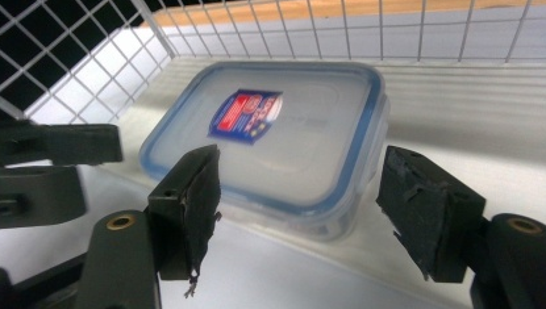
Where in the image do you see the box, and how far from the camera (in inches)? [276, 140], 5.5 inches
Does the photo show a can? no
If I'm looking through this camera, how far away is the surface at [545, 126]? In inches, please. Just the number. 5.9
